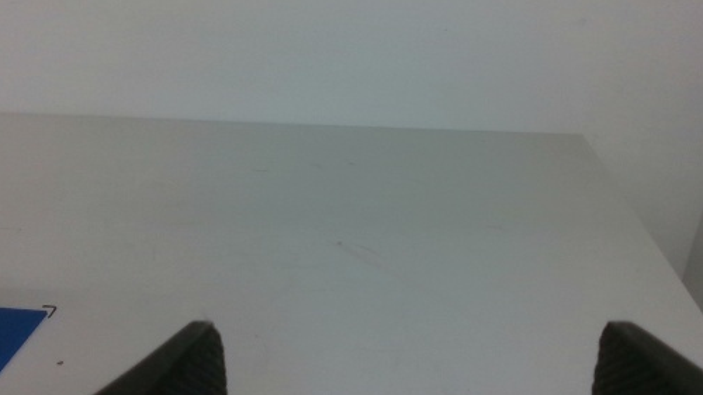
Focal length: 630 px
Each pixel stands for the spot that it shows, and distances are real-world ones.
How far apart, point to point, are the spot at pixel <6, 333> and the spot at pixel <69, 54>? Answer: 352 mm
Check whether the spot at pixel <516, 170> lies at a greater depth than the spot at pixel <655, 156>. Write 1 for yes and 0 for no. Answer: 0
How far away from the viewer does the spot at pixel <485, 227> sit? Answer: 471 mm
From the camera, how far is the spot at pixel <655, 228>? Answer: 695 mm
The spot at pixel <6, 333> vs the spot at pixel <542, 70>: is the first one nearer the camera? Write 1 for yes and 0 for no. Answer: 1
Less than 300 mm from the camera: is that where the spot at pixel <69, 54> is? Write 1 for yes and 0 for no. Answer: 0
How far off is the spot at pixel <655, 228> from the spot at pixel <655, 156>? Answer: 88 mm
